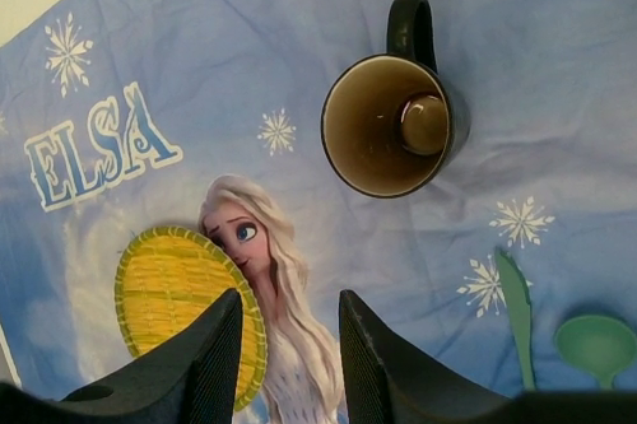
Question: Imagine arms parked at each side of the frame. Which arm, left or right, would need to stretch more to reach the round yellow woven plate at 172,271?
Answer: right

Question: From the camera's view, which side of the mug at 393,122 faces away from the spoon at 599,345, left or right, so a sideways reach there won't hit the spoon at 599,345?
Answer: left

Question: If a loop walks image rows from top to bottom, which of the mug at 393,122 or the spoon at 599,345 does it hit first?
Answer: the mug

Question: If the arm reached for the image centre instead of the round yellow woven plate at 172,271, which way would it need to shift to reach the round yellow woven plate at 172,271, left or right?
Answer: left

